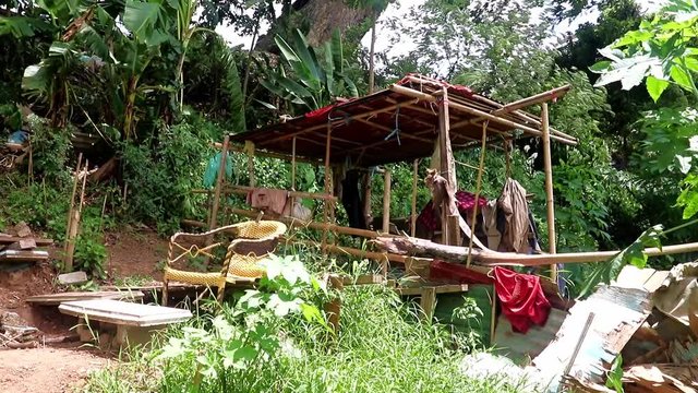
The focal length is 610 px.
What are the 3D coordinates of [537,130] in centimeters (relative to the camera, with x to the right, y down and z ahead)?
(185, -65, 603)

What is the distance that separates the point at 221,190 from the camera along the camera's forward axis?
24.2 feet

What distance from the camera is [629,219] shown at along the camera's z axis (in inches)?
403

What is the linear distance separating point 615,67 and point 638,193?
9438mm

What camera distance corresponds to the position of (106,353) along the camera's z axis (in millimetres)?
3850

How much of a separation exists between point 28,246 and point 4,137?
2940mm

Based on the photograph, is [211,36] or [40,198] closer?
[40,198]

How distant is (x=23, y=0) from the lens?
29.2 feet

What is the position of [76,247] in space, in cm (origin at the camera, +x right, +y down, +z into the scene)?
(-304, 57, 685)

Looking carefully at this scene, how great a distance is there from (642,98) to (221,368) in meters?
11.0

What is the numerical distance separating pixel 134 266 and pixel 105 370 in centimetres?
453

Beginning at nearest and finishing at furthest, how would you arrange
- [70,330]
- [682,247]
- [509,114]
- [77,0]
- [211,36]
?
[682,247], [70,330], [509,114], [77,0], [211,36]

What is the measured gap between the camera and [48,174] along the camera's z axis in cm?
802

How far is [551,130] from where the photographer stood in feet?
20.1

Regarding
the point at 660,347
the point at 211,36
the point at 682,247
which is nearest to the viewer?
the point at 682,247

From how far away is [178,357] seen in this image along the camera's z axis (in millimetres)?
3037

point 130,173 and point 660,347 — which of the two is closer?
point 660,347

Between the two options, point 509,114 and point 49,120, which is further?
point 49,120

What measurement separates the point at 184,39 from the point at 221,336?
271 inches

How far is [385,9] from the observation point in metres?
12.6

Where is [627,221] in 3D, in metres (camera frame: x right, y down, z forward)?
(4.66, 0.41, 10.25)

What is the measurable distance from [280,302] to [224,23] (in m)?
11.2

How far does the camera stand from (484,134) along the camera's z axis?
5.50m
